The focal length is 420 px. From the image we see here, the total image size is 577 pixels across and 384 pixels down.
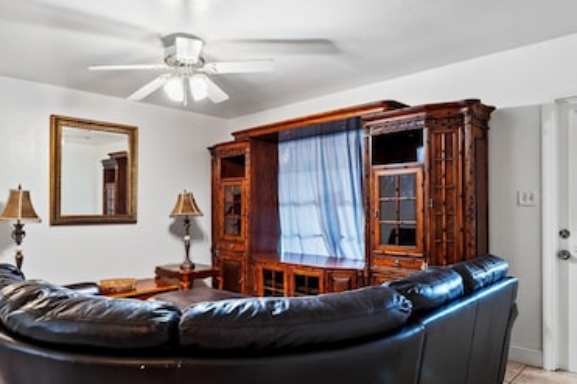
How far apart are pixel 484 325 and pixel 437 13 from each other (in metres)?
1.88

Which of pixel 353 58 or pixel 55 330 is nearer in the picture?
pixel 55 330

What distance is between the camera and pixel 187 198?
15.1 ft

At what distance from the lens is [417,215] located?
3.38 m

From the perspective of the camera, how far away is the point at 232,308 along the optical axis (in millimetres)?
1344

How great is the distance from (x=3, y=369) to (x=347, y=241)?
3392 mm

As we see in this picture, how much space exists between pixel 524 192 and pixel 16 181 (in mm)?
4385

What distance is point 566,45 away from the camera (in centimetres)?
313

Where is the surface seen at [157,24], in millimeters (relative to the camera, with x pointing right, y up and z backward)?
(-859, 1094, -2781)

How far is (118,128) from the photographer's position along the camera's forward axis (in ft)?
15.0

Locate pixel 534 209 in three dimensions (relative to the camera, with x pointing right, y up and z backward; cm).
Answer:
(186, -14, -324)

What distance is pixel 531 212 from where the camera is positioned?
10.7ft

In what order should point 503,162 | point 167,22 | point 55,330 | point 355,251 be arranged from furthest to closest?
point 355,251
point 503,162
point 167,22
point 55,330

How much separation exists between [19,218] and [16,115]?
1088 mm

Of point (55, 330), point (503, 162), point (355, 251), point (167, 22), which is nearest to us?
point (55, 330)

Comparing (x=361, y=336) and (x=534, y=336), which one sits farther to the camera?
(x=534, y=336)

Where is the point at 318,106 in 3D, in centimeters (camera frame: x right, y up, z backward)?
(32, 94, -471)

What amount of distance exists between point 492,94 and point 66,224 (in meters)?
4.08

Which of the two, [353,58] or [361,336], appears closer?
[361,336]

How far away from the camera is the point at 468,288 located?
208 centimetres

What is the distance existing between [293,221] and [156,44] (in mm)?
2454

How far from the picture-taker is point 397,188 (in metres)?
3.54

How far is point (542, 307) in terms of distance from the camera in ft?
10.5
